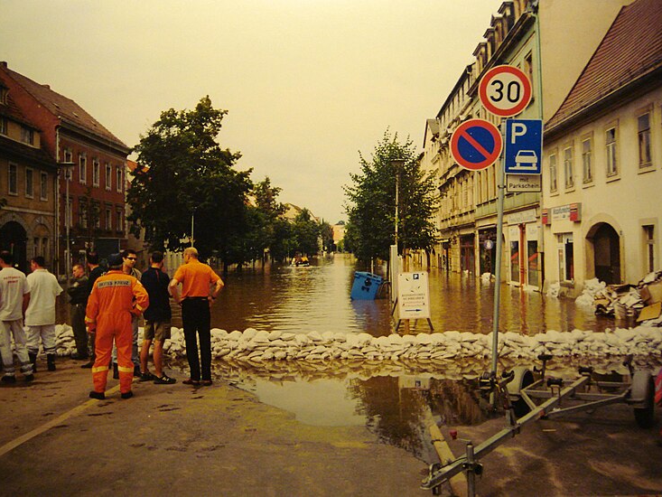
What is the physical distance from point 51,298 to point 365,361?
519 centimetres

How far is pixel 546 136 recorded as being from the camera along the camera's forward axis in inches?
981

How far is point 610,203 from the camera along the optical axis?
1955 centimetres

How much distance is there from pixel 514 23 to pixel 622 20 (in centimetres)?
745

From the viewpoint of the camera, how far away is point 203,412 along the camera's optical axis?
660 cm

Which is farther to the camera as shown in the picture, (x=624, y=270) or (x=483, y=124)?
(x=624, y=270)

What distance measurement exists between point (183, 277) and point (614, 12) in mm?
23730

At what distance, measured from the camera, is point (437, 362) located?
388 inches

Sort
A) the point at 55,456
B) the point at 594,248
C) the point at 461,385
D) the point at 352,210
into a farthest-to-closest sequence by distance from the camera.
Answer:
the point at 352,210 → the point at 594,248 → the point at 461,385 → the point at 55,456

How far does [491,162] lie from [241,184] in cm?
3760

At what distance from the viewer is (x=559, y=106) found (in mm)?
25148

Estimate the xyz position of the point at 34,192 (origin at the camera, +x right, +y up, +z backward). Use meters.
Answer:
(-18.15, 3.40, -36.49)

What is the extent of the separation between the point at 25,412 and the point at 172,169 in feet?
123

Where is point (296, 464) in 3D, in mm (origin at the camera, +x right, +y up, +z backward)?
(-278, -1746, -4828)

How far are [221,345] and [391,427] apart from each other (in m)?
5.50

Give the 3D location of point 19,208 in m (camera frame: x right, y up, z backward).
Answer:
(-18.01, 2.32, -34.42)

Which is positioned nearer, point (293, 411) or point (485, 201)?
point (293, 411)

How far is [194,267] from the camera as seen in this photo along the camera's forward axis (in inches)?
324

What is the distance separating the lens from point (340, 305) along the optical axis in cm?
2023

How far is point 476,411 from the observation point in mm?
6529

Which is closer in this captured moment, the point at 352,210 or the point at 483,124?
the point at 483,124

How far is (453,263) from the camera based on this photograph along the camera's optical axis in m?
49.6

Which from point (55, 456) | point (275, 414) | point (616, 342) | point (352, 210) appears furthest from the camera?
point (352, 210)
